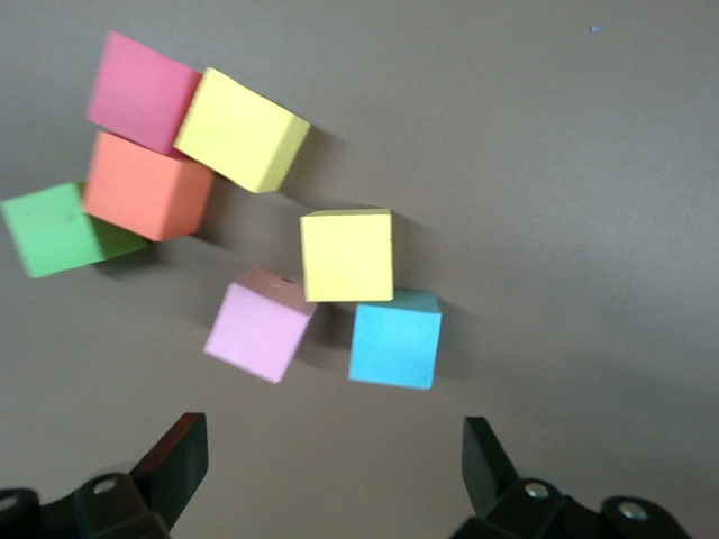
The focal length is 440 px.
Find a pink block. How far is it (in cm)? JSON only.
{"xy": [265, 313], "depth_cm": 31.4}
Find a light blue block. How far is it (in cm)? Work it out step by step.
Pixel: (396, 339)
Opposite edges: (354, 332), (438, 342)
Size in pixels = sqrt((438 - 354)^2 + (342 - 332)^2) = 85 px
True size ≈ 6.1 cm
Distance = focal length * true size / size in pixels = 440 * 6.1 / 85 = 31.6 cm
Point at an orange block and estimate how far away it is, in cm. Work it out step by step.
Pixel: (151, 193)
Opposite edges: (132, 230), (157, 153)
Size in pixels = sqrt((157 - 132)^2 + (230 - 153)^2) = 81 px
True size ≈ 5.7 cm
Distance = focal length * true size / size in pixels = 440 * 5.7 / 81 = 31.0 cm
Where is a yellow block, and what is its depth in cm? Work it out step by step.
Pixel: (236, 131)
Opposite edges: (218, 172), (261, 97)
Size in pixels = sqrt((261 - 218)^2 + (172 - 97)^2) = 86 px
True size ≈ 5.8 cm
Distance = focal length * true size / size in pixels = 440 * 5.8 / 86 = 29.7 cm
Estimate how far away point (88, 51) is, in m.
0.341
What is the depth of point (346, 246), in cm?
29.6
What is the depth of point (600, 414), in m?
0.377
